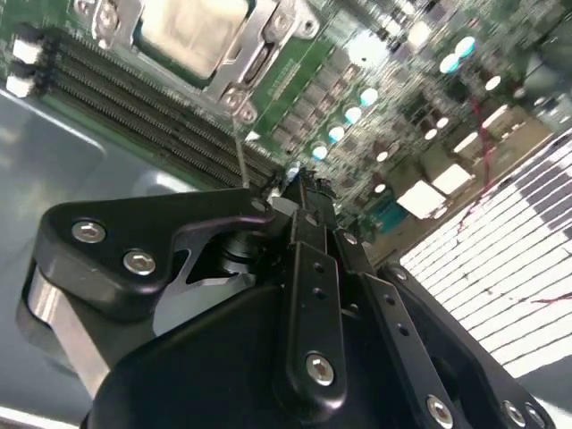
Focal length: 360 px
**Is the point at (96,136) located more distant from the camera compared to the point at (173,37)?**
yes

**How far does the point at (272,107) sit from the point at (120,273) (meters)? Reply in plain English.**
Going straight from the point at (120,273) to the point at (272,107) covers 0.151 metres.

**Which of the point at (120,273) and the point at (157,71) is at the front, depth-wise? Reply in plain English.**
Of the point at (120,273) and the point at (157,71), the lower depth value goes to the point at (120,273).

**What's the depth of the point at (12,130) in this frame (meters)? Reply in plain English.**
The distance from the camera to the point at (12,130) is 0.180 metres.

**Which would the camera see as farther away: the point at (169,27) or the point at (272,107)? Reply in plain English.**
Depth comparison of the point at (169,27) and the point at (272,107): the farther is the point at (272,107).

**Estimate the true distance between the point at (96,136) and the point at (157,71). [meters] Reply in plain English.**
The vector from the point at (96,136) to the point at (157,71) has a length of 0.059 metres.

